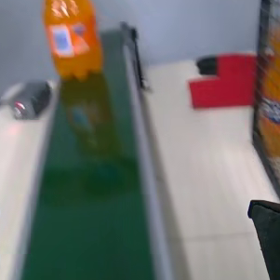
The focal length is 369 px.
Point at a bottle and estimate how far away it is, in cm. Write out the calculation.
Pixel: (68, 20)
Endpoints: (46, 25), (95, 17)
Span in pixels = sqrt((95 - 46)^2 + (25 - 17)^2) = 50 px
Real span ≈ 6.3 cm
Distance = focal length * real span / span in pixels = 369 * 6.3 / 50 = 46.5 cm
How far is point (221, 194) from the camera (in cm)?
34.7
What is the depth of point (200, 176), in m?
0.374
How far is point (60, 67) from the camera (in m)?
0.475
